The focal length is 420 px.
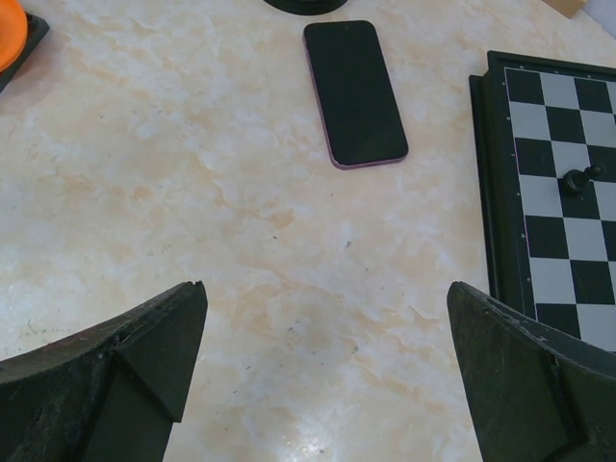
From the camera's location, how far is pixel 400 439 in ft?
0.996

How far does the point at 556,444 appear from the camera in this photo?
0.239ft

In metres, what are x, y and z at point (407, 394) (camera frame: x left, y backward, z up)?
(-0.077, -0.313, -0.125)

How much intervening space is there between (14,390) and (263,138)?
1.033 ft

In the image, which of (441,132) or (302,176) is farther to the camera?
(441,132)

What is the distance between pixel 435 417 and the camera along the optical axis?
31.1cm

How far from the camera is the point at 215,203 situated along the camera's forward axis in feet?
1.116

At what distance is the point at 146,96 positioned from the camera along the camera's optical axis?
36.0cm

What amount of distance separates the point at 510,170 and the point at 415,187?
80mm

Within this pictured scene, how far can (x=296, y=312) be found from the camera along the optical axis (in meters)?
0.322

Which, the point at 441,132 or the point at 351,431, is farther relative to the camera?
the point at 441,132

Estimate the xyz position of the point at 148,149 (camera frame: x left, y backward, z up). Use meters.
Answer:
(0.129, -0.347, 0.066)

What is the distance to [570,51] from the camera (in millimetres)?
434

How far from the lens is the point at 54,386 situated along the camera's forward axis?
0.236ft

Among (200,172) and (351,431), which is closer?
(351,431)

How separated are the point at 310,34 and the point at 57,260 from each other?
0.938 feet

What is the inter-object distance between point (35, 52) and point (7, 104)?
0.171ft
